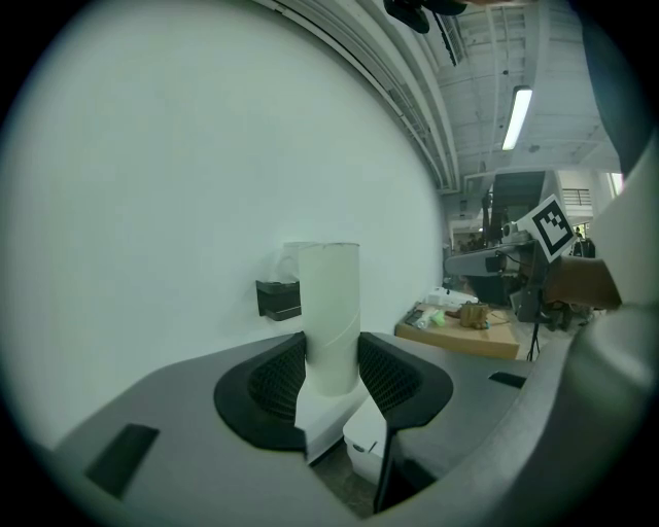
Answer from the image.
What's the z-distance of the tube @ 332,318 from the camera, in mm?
88
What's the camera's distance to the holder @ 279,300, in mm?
393
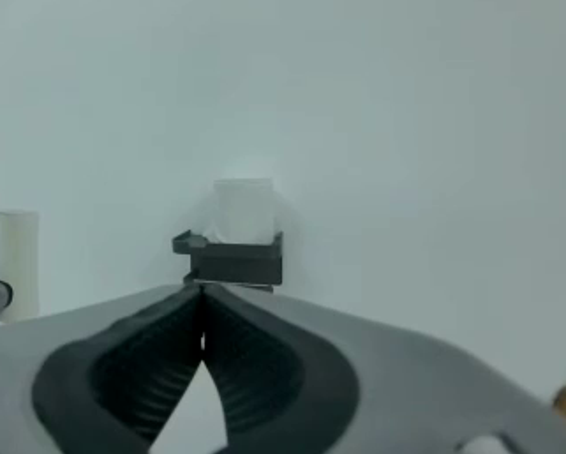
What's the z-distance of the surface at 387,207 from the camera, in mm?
478
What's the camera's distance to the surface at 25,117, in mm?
446
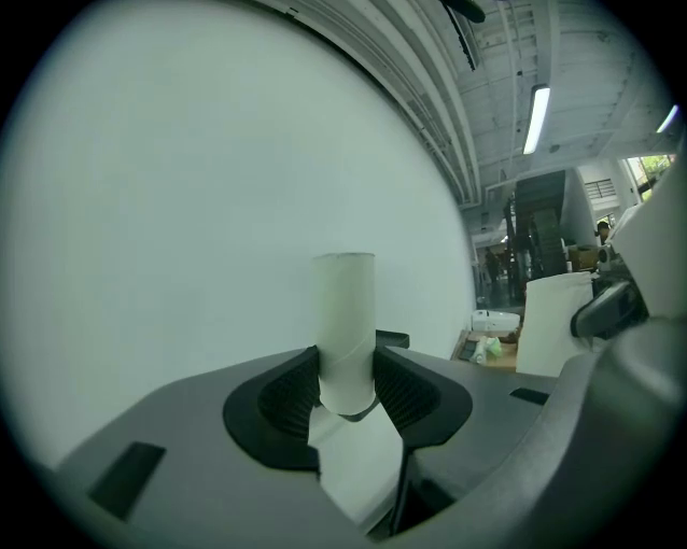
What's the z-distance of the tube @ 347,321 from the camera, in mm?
89
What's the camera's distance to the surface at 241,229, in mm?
198
